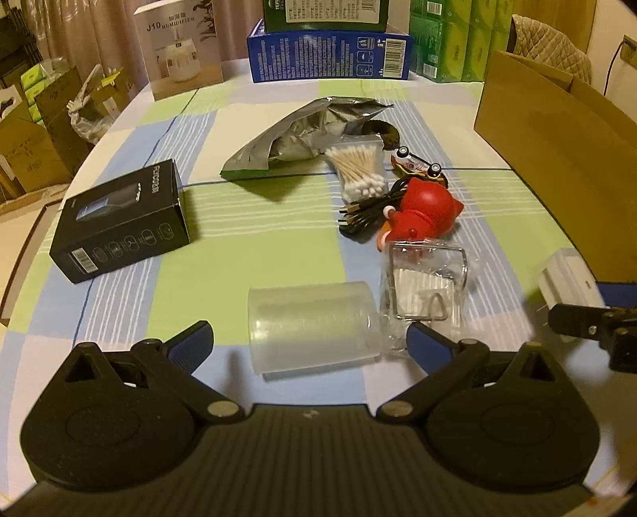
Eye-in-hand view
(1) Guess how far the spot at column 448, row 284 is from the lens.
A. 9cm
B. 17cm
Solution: B. 17cm
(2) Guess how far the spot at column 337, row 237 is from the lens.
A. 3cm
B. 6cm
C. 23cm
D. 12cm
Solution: C. 23cm
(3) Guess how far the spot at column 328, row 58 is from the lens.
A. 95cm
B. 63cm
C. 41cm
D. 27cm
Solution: C. 41cm
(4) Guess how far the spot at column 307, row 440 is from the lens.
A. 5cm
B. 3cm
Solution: A. 5cm
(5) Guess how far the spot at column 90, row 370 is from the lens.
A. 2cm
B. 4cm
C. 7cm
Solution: C. 7cm
